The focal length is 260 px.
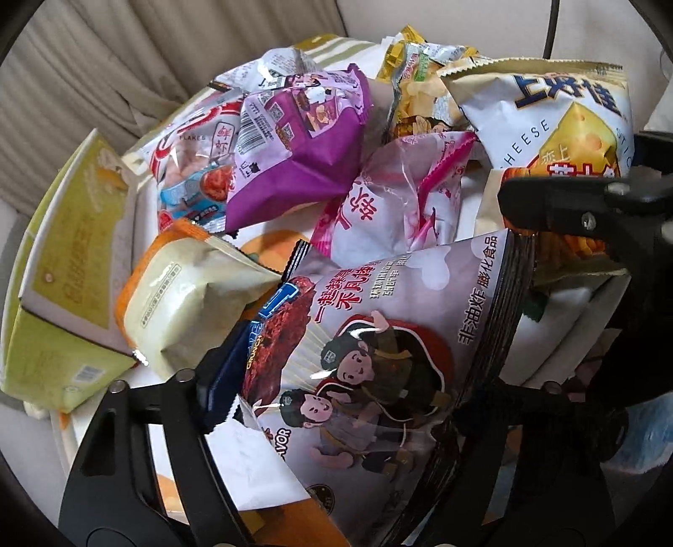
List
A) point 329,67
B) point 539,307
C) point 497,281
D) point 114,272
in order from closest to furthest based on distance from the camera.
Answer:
point 497,281
point 539,307
point 114,272
point 329,67

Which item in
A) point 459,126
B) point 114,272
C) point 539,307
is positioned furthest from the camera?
point 114,272

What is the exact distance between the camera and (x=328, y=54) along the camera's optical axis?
0.746 meters

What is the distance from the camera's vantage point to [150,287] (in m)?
0.122

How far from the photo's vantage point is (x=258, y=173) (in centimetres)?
14.4

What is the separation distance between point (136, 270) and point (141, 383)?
113 millimetres

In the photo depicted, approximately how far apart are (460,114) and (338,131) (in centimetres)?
8.0

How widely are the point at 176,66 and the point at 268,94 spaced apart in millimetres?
1313

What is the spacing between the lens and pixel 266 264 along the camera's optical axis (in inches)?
7.03

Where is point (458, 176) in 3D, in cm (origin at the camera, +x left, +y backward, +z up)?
(-7.5, -14.0, 4.9)

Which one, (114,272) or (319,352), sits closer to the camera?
(319,352)

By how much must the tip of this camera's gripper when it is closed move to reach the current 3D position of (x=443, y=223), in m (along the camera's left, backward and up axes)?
(-0.061, -0.006, 0.054)

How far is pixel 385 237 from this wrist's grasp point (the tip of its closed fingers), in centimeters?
5.2

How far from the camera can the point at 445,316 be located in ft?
0.207

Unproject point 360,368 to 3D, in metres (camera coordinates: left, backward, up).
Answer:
(-0.006, -0.064, -0.029)

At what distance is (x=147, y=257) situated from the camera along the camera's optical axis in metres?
0.130

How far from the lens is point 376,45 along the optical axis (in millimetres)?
684

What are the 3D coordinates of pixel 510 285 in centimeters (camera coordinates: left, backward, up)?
(-4.9, -6.1, -0.8)

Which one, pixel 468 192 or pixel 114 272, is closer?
pixel 468 192

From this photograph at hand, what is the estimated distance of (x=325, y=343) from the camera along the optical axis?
0.233ft

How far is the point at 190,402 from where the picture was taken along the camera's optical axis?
6.1cm

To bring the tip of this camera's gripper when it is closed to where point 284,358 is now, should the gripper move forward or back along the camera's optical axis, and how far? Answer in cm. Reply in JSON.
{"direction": "back", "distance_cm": 5.6}

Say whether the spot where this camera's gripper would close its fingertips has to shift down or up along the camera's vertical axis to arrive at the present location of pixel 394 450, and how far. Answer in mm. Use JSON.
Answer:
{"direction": "down", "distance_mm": 18}

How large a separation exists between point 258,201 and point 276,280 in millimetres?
49

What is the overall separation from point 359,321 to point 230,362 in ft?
0.158

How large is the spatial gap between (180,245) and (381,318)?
12.8 centimetres

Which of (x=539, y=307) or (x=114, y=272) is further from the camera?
(x=114, y=272)
